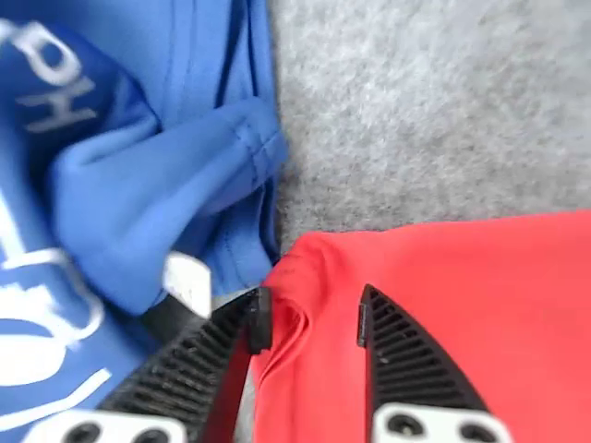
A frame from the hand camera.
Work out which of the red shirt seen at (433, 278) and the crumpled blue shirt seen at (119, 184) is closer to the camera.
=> the crumpled blue shirt
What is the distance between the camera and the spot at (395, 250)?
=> approx. 13.9 centimetres
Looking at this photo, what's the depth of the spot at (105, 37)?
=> approx. 12.1 centimetres
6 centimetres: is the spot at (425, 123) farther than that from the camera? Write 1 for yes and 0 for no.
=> 1
